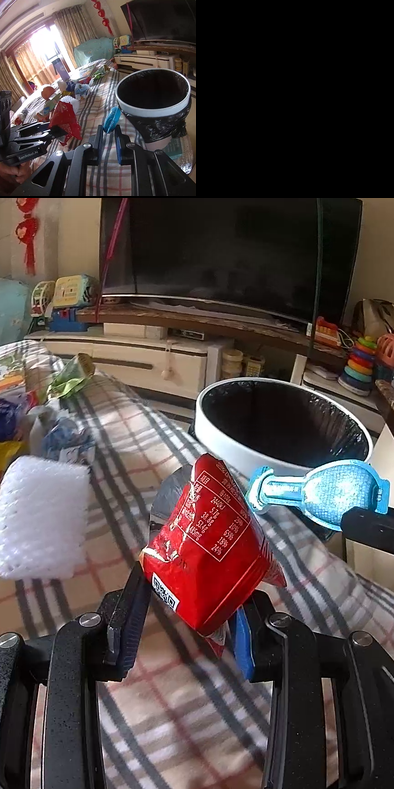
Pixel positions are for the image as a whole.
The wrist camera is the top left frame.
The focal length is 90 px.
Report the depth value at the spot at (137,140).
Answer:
~15.8 centimeters
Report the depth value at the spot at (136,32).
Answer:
~109.2 centimeters
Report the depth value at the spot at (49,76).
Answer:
~348.3 centimeters
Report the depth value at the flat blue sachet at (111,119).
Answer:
~11.3 centimeters
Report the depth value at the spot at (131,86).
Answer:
~28.4 centimeters
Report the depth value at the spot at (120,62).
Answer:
~161.7 centimeters
